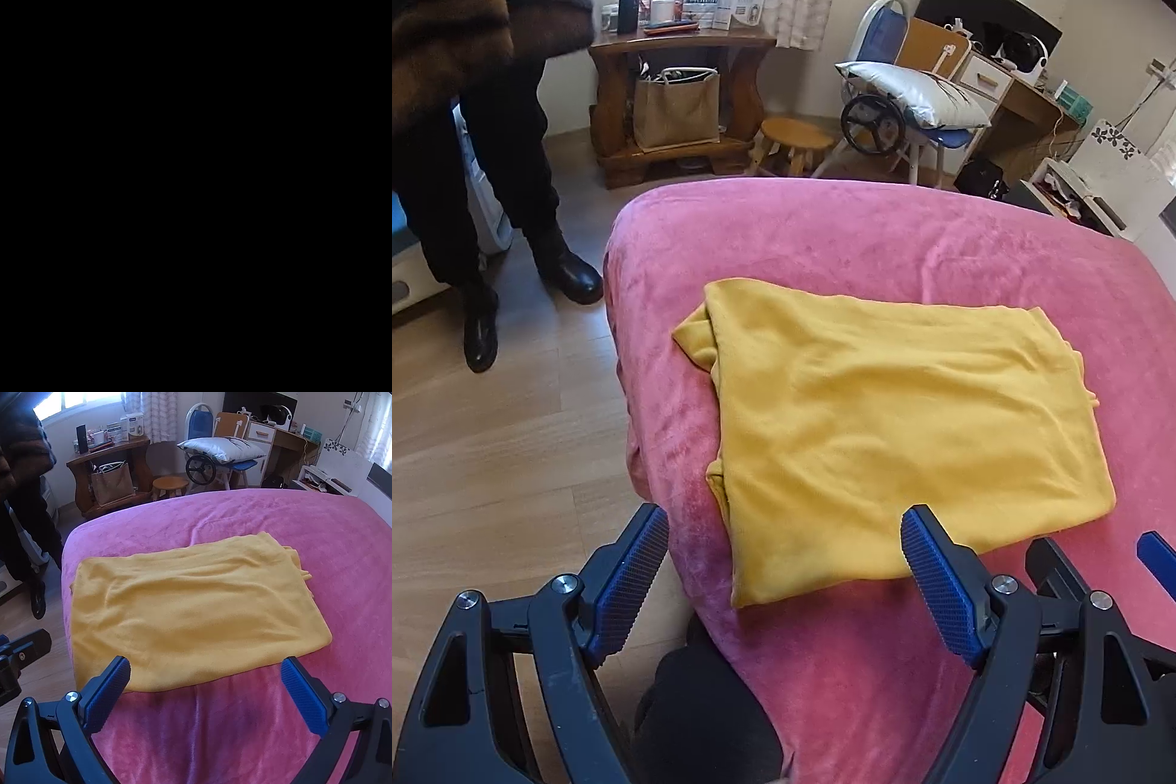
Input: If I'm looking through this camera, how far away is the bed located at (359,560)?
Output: approx. 15.7 inches
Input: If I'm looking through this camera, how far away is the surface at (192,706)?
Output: approx. 7.9 inches
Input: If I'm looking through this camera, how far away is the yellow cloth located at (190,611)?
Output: approx. 10.2 inches
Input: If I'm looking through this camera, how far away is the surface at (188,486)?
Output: approx. 41.0 inches
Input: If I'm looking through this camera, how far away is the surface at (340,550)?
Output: approx. 16.1 inches
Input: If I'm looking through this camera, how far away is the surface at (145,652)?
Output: approx. 9.1 inches
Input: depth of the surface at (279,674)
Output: approx. 8.8 inches
